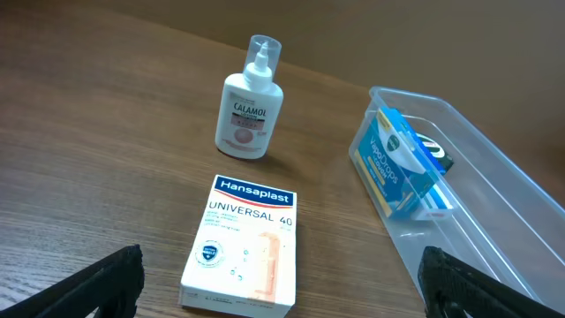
How much is the width of the bottle at <252, 95> in cm? Roughly is fine.
6 centimetres
How long is it, the bottle at <252, 95> in cm? Roughly is fine.
14 centimetres
Please tell me whether the container at <500, 232> or the white Hansaplast box at <238, 281> is farther from the camera.
the container
Along the viewing direction, how far away is the bottle at <252, 95> in cm? Roughly is fine.
29 centimetres
